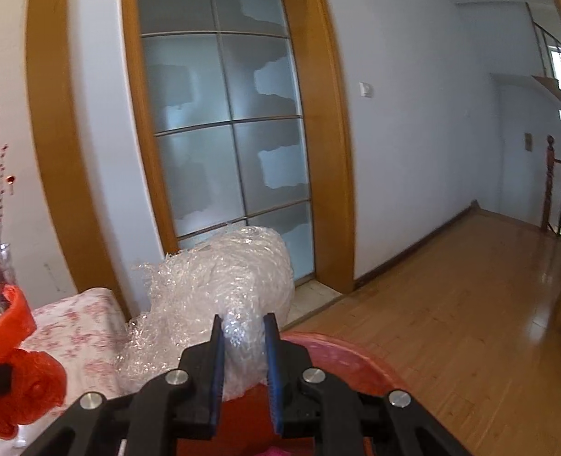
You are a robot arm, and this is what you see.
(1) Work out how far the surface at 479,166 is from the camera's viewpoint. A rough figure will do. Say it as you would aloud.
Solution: Two hundred ninety-two centimetres.
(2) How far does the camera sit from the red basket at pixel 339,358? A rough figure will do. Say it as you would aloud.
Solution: Thirty-two centimetres.
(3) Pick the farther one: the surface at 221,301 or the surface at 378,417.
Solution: The surface at 221,301.
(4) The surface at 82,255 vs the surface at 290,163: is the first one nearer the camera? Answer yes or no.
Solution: Yes.
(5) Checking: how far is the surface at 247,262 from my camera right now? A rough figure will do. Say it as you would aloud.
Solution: Fourteen centimetres.
